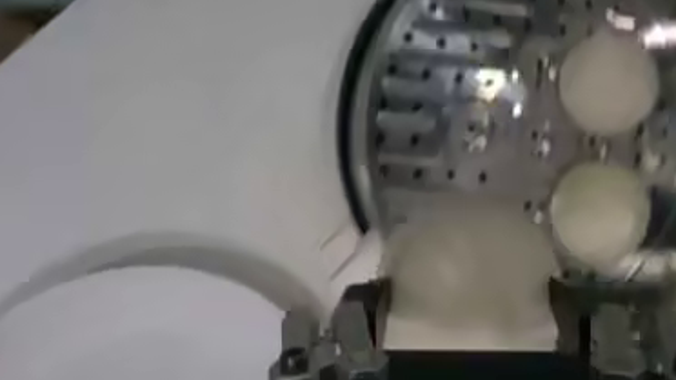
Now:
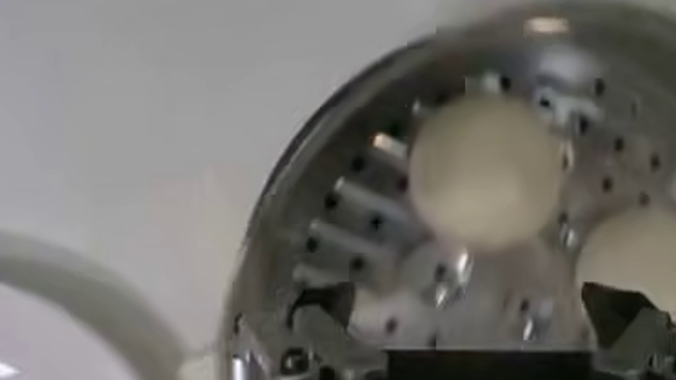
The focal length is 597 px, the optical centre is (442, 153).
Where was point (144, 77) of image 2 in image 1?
[189, 79]
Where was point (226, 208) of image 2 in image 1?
[286, 158]
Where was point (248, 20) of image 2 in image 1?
[249, 10]
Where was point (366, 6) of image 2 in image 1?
out of view
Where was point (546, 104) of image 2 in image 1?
out of view
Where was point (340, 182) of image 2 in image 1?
[386, 86]
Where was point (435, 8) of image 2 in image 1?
out of view
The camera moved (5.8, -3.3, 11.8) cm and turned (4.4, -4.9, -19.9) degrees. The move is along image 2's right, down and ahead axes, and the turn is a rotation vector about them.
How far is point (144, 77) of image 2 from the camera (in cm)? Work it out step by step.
In image 1: (189, 79)
Lens distortion: small
Corrected for the turn = (189, 79) rotated by (-4.4, 4.9, 19.9) degrees = (279, 56)
Parallax in x = 279 - 144 = 135 px
Pixels from centre = 279 - 442 = -163 px
Depth = (focal length * move right - pixels from centre * move ahead) / parallax = (597 * 5.8 - (-163) * 11.8) / 135 = (3462.6 - (-1923.4)) / 135 = 5386 / 135 = 39.9 cm
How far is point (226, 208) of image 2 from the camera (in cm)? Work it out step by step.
In image 1: (286, 158)
Lens distortion: small
Corrected for the turn = (286, 158) rotated by (-4.4, 4.9, 19.9) degrees = (338, 159)
Parallax in x = 338 - 226 = 112 px
Pixels from centre = 338 - 442 = -104 px
Depth = (focal length * move right - pixels from centre * move ahead) / parallax = (597 * 5.8 - (-104) * 11.8) / 112 = (3462.6 - (-1227.2)) / 112 = 4689.8 / 112 = 41.9 cm
